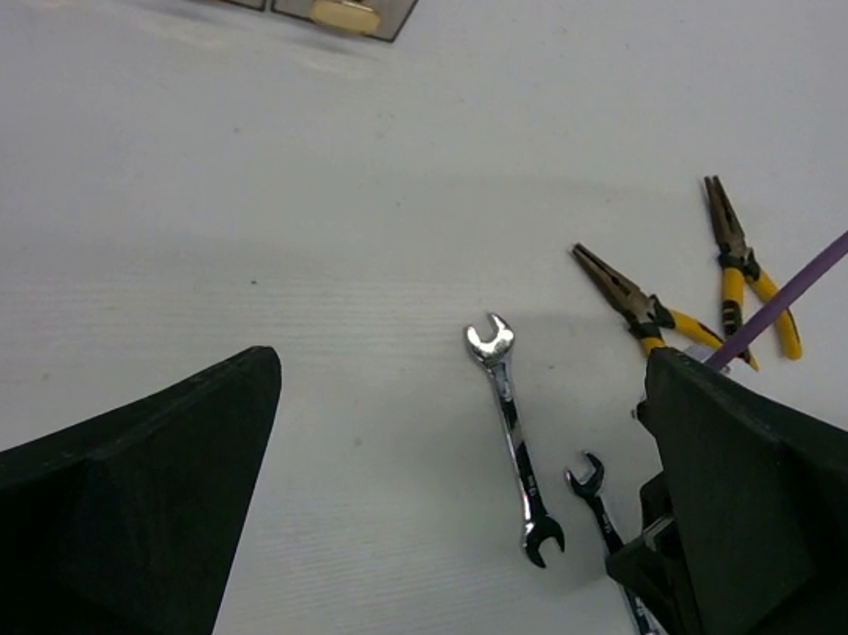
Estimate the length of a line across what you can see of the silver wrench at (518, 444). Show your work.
Actual span ~ 12.7 cm
Edge pixels: (490, 340), (545, 539)
Span in the image = sqrt((545 - 490)**2 + (539 - 340)**2) = 206 px
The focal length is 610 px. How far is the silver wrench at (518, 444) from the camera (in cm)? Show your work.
Distance = focal length * actual span / span in the image = 610 * 12.7 / 206 = 37.6 cm
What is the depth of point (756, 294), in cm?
49.5
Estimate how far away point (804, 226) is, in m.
0.54
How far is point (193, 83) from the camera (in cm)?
33.7
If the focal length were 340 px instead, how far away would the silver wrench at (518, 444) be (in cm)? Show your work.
Distance = focal length * actual span / span in the image = 340 * 12.7 / 206 = 21.0 cm
